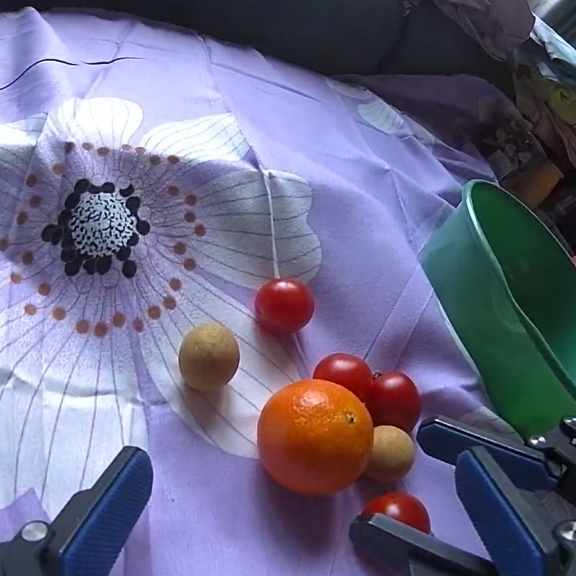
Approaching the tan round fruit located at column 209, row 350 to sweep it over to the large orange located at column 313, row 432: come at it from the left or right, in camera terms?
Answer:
left
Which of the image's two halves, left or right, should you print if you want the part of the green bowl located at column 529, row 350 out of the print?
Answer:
left
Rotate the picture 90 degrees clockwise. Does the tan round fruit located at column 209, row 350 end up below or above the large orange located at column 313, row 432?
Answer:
above
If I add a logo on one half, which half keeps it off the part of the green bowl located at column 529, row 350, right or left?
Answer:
left
